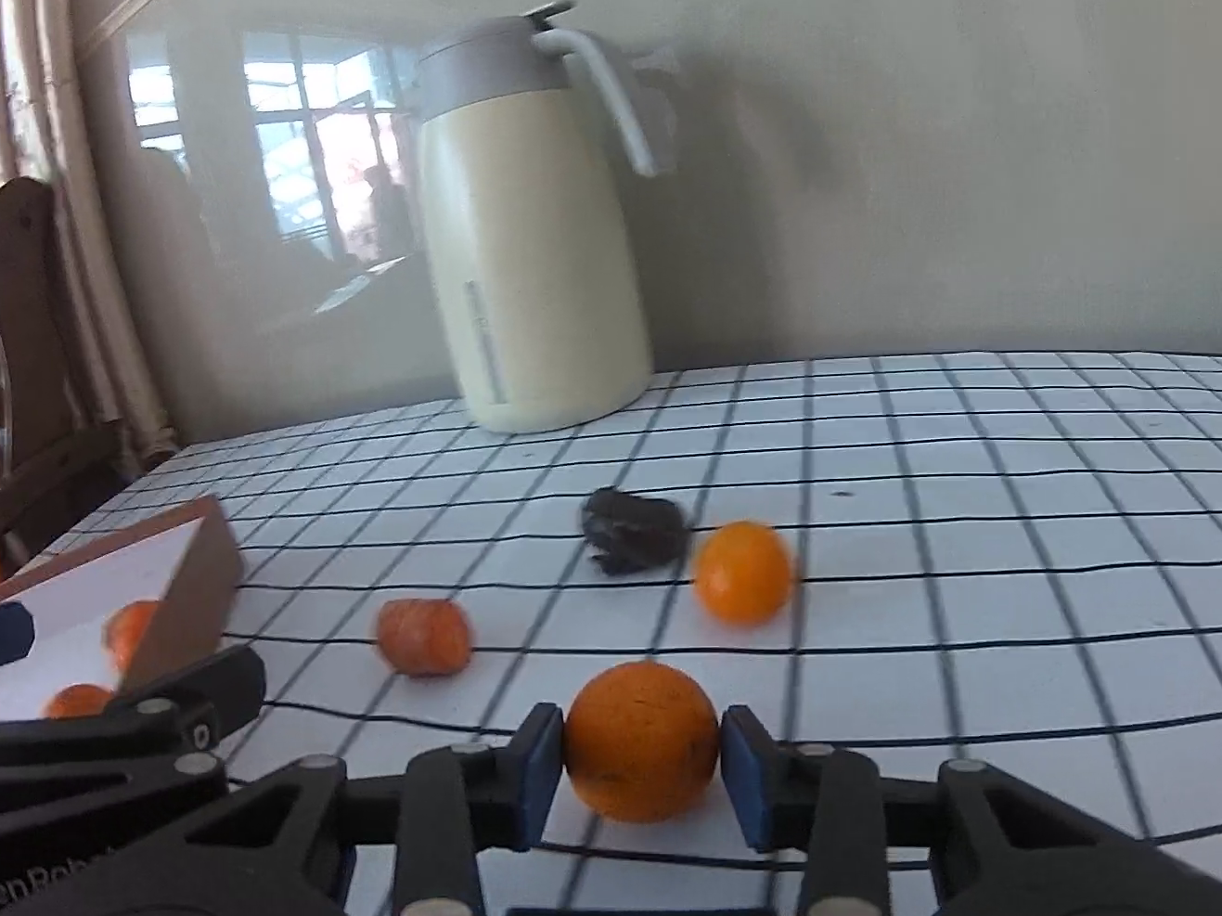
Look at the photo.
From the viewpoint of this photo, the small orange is 22 centimetres away.
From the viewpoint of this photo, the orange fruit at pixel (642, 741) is 13 centimetres away.
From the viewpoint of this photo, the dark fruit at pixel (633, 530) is 26 centimetres away.
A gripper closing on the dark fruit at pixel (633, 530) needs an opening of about 4 centimetres.
